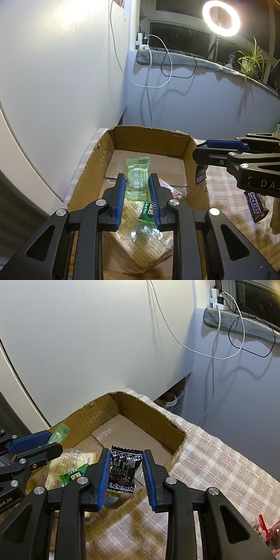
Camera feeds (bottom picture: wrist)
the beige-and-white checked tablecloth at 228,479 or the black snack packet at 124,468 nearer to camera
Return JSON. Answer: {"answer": "black snack packet"}
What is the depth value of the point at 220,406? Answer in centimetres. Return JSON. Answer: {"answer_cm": 63.7}
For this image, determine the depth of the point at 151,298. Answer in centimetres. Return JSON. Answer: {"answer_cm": 28.3}
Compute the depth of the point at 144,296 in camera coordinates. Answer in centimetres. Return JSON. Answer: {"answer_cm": 26.5}
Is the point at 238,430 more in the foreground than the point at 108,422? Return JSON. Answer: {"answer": false}
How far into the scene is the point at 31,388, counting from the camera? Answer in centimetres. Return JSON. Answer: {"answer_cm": 20.5}
